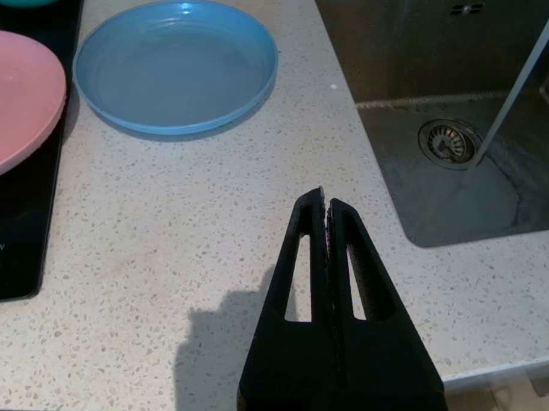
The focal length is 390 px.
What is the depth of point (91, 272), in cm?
28.4
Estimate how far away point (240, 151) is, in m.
0.351
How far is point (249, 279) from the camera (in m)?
0.288
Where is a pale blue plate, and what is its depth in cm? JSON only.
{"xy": [175, 67], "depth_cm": 40.5}
